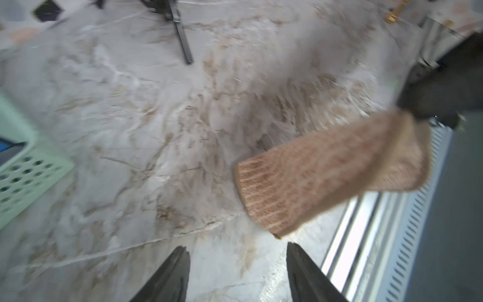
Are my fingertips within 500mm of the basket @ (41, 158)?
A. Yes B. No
A. Yes
